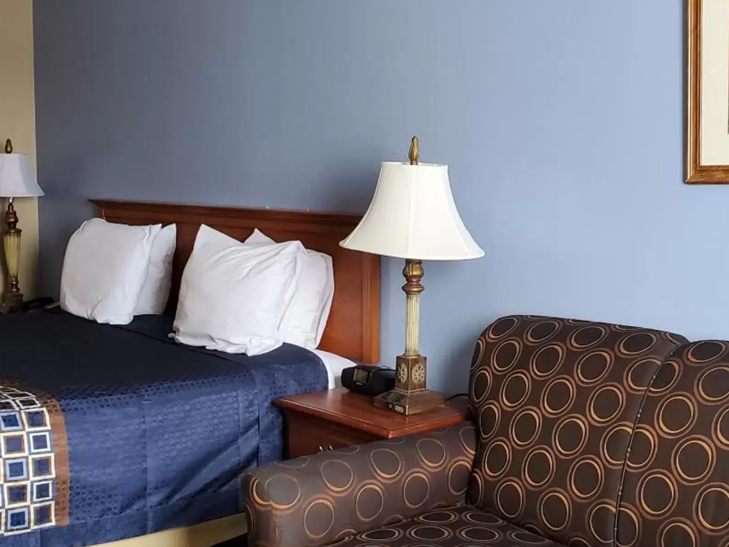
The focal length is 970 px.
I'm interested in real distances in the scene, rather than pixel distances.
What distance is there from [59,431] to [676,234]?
167 cm

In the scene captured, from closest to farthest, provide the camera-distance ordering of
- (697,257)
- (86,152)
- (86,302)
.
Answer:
(697,257), (86,302), (86,152)

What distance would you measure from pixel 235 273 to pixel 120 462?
816mm

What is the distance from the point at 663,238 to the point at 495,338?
0.52 meters

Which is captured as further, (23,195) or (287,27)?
(23,195)

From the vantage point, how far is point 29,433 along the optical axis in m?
2.61

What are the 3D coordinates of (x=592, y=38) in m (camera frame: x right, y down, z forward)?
(0.61, -0.63, 2.54)

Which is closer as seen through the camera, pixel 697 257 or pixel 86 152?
pixel 697 257

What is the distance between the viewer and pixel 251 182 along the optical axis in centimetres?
378

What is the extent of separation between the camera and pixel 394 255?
2.58 m

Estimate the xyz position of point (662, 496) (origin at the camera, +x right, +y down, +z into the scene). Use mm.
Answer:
(641, 481, 2044)

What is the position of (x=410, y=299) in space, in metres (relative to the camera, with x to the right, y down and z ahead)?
(0.13, 0.07, 2.78)

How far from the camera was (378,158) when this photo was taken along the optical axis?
323cm

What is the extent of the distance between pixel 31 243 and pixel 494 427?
139 inches

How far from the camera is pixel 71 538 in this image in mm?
2673

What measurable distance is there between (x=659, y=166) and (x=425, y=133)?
88 centimetres

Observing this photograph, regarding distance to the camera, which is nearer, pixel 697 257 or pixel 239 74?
pixel 697 257

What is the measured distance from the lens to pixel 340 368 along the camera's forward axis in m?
3.19

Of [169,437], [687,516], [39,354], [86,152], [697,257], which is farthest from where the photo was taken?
[86,152]

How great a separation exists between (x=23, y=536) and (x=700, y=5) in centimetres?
216

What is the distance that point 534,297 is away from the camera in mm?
2748

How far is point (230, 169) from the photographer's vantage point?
3895mm

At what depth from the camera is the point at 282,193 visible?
363 cm
